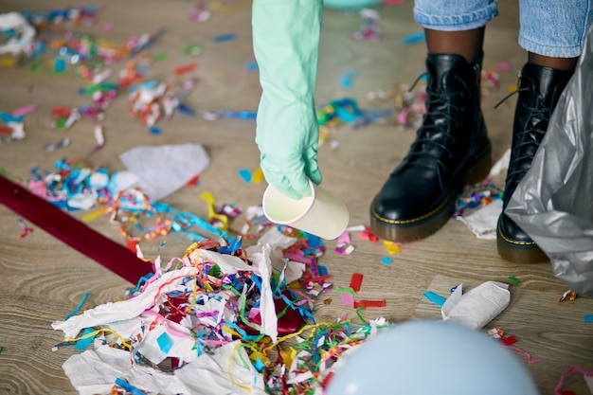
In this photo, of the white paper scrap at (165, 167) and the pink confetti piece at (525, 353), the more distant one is the white paper scrap.
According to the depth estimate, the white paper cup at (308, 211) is one thousand ninety millimetres from the camera.
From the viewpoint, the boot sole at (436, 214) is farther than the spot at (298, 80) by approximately two hundred twenty-four millimetres.
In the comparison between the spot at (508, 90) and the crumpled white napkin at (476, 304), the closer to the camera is the crumpled white napkin at (476, 304).
